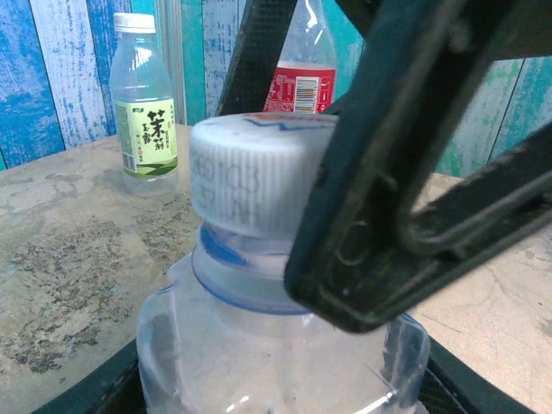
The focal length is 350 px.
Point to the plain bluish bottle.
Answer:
(277, 353)

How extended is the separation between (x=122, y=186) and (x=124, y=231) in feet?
0.380

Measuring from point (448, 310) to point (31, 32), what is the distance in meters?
0.627

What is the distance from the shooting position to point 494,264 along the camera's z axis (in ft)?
1.173

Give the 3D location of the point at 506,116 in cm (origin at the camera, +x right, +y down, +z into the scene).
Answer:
(37.3, -14.6, 56.3)

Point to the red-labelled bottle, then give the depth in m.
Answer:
[306,73], 0.291 m

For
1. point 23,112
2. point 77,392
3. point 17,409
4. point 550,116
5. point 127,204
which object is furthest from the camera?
point 550,116

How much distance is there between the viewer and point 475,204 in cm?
4.4

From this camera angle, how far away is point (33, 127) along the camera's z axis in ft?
1.721

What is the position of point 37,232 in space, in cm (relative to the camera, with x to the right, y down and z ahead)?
(-24.2, 2.6, 35.5)

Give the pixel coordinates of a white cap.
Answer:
[254,177]

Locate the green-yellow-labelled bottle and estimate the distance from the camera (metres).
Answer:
(143, 100), 0.380 metres

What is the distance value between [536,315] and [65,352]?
1.207 ft

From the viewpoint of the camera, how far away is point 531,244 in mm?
398

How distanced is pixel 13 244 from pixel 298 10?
0.336 metres

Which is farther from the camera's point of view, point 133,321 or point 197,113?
point 197,113

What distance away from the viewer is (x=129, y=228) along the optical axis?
0.374 meters

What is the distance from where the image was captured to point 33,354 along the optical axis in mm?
230

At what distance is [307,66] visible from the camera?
291 millimetres

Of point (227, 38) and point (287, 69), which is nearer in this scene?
point (287, 69)

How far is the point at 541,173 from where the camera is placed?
0.044 m
